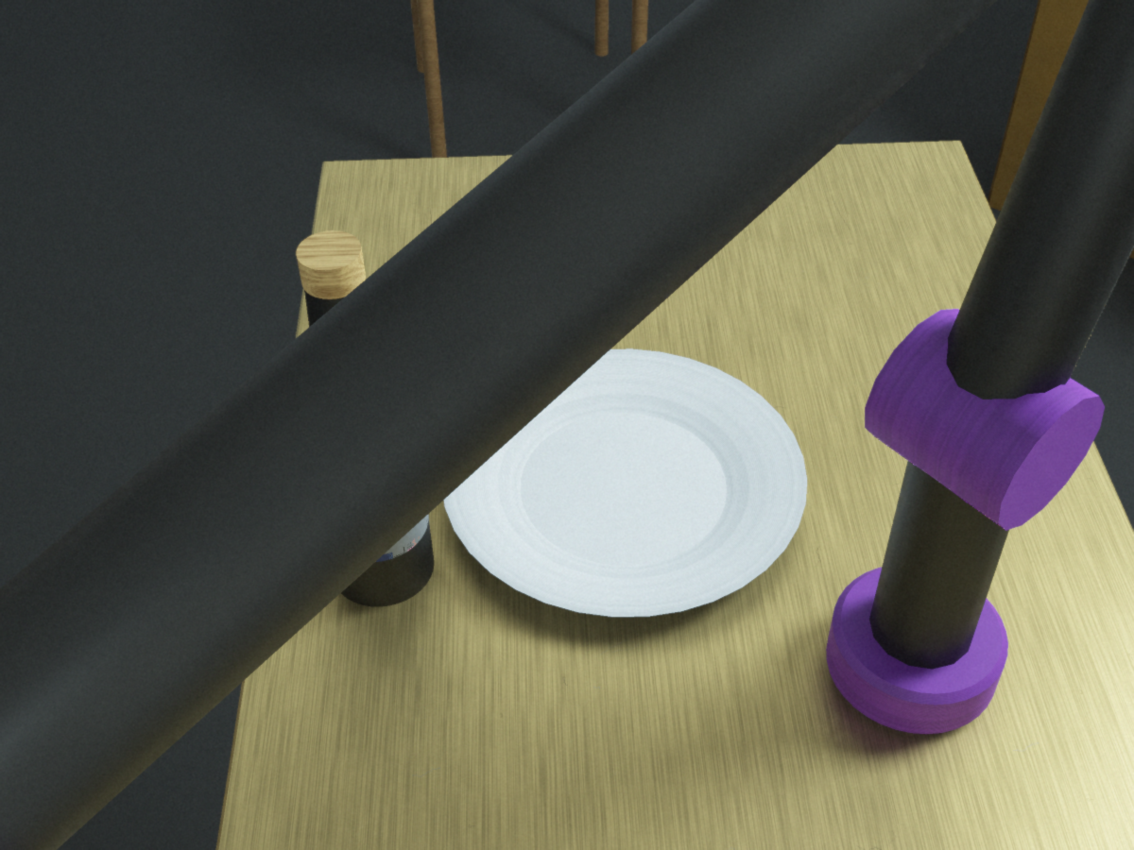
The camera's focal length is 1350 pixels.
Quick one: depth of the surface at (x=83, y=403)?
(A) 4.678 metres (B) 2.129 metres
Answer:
B
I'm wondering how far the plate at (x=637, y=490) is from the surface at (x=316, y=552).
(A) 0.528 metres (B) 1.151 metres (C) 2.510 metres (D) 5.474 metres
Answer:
A
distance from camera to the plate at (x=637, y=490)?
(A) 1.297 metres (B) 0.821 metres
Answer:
B
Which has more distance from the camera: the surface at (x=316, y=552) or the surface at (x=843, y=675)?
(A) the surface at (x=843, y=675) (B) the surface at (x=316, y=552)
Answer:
A
